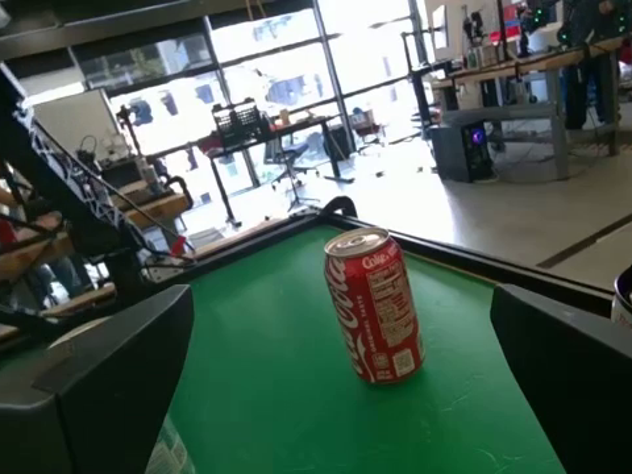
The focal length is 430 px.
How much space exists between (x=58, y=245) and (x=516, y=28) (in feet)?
12.189

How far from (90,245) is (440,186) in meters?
3.169

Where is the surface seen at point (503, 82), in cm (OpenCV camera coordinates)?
(148.3, -122.3, 335.7)

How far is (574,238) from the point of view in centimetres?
212.5

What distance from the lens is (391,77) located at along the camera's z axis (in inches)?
187.07

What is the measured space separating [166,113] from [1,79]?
4.066 m

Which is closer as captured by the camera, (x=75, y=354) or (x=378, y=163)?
(x=75, y=354)

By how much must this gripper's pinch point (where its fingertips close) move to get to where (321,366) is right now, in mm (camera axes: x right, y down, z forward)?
(-5, 101, 285)

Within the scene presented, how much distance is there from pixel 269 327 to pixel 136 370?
1.403 feet

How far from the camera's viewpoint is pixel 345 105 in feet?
15.187

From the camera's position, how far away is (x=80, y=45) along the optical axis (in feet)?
12.970

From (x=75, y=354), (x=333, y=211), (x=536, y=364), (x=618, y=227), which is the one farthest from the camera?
(x=618, y=227)

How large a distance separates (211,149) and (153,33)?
1.584 meters

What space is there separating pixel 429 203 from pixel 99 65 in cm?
333.8

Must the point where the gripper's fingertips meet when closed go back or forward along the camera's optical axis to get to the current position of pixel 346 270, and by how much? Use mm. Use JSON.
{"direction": "forward", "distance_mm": 200}

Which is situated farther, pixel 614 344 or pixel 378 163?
pixel 378 163

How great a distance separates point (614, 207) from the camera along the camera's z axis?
2.309 m

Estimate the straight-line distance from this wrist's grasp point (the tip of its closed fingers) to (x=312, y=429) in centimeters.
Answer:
24.9

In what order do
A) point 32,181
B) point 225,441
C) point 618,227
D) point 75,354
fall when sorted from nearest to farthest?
point 75,354 < point 225,441 < point 32,181 < point 618,227

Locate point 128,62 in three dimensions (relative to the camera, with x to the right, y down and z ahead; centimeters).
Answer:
(-182.2, -169.3, 411.7)

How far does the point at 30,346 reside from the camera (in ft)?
2.071

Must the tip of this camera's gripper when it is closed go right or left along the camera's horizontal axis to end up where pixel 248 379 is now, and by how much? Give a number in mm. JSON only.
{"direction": "left", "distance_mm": 75}

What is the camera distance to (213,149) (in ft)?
11.581

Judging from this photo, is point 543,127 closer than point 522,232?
No

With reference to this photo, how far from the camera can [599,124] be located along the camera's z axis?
325.8 cm

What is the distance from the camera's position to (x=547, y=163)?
3.196 meters

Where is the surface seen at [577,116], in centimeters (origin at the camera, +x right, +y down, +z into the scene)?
(201.4, -92.9, 326.4)
